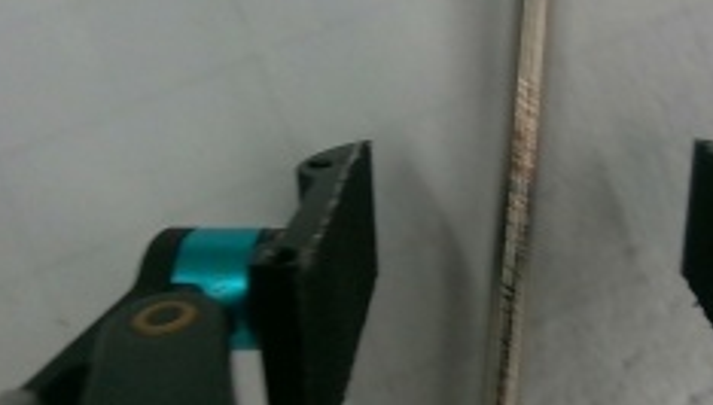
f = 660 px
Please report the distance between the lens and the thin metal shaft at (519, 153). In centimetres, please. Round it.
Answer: 11
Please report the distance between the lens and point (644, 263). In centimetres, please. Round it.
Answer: 11
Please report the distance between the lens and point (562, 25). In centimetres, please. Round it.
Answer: 11
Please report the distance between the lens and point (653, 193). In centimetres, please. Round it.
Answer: 11
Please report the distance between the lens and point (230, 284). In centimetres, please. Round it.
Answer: 7
